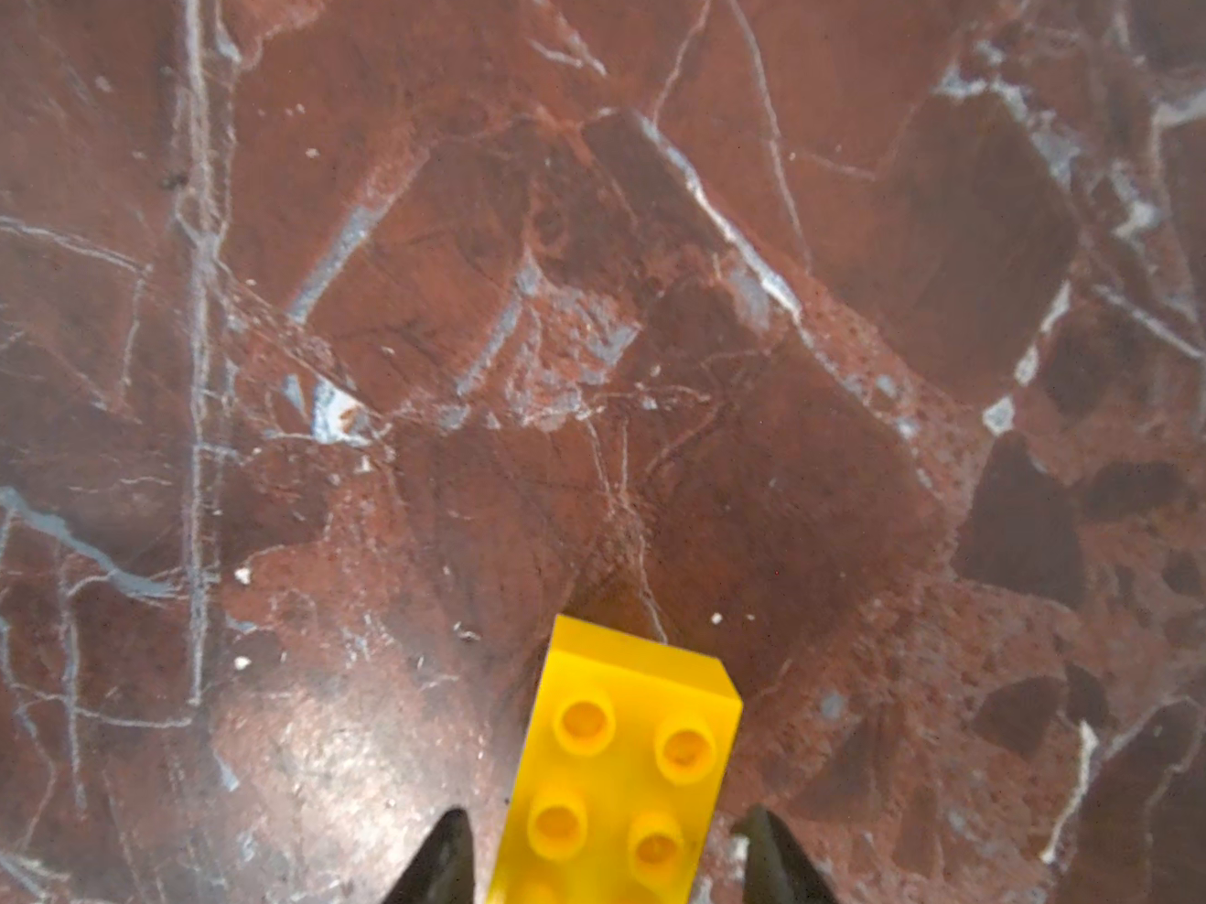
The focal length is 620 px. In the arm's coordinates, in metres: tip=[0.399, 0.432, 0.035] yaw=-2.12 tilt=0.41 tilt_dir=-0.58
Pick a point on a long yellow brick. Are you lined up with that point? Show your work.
Long yellow brick: at (621, 834)
Where the gripper would land: (608, 831)
Gap right in the picture ≈ 0.001 m
Gap up in the picture ≈ 0.000 m
Picture right, in the arm's axes = (cos(yaw), sin(yaw)) = (cos(-2.12), sin(-2.12)) = (-0.522, -0.853)
Picture up, in the arm's axes = (-sin(yaw), cos(yaw)) = (0.853, -0.522)
Move = gap right × picture right + gap up × picture up = 0.001 × (-0.522, -0.853) + 0.000 × (0.853, -0.522) = (-0.001, -0.001) m
Goal = tip + move = (0.399, 0.432) + (-0.001, -0.001) = (0.398, 0.431) m
Distance to move = √((-0.001)² + (-0.001)²) = 0.001 m
Lined up (within 0.02 m)? 0.001 < 0.02, so yes
